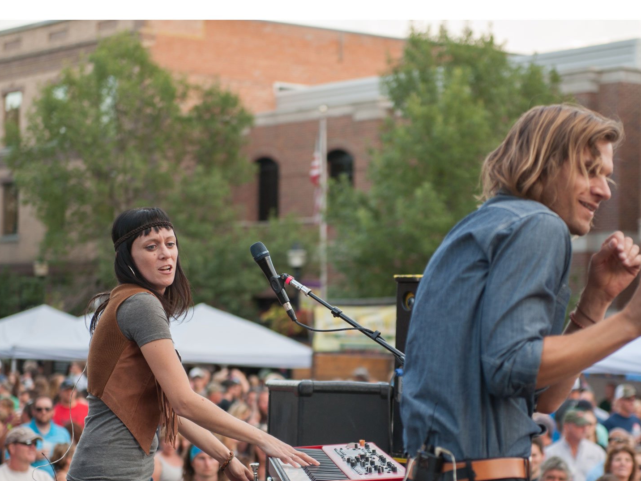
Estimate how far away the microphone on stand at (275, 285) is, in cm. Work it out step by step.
Edge pixels: (255, 242), (294, 320)
True span ≈ 36.0 cm
Apparent span = √((294 − 255)² + (320 − 242)²) = 87 px
Focal length ≈ 1040 px
Depth = focal length × true span / apparent span = 1040 × 36.0 / 87 = 430.3 cm
